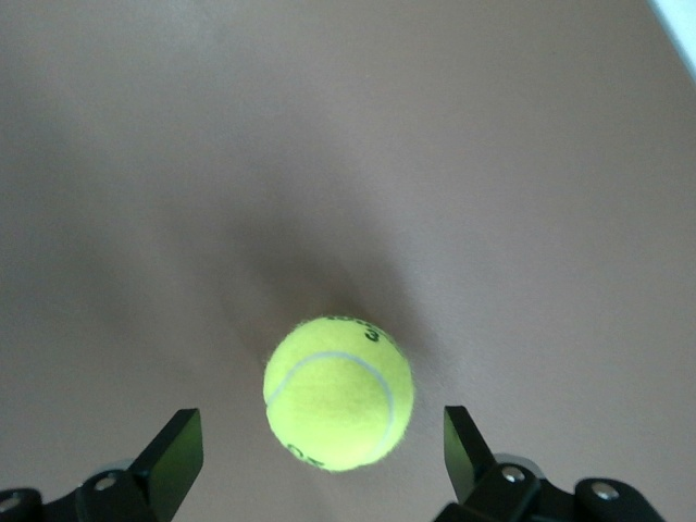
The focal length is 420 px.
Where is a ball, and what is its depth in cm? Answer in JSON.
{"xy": [338, 393], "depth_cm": 15.8}
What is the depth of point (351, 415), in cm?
15.7
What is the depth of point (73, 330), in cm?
21.6
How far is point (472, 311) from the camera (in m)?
0.219
